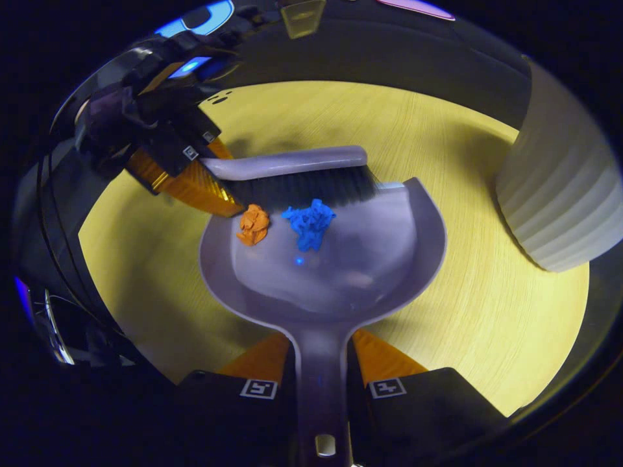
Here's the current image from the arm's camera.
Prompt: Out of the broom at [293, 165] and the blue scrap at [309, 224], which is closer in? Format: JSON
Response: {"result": "broom"}

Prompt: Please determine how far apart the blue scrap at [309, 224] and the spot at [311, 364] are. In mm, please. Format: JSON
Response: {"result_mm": 131}

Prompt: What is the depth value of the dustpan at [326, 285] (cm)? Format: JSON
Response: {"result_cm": 16.7}

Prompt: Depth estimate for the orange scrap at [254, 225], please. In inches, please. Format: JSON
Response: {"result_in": 7.5}

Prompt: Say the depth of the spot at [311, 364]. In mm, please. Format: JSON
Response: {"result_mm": 94}

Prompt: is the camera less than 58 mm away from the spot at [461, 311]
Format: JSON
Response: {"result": false}

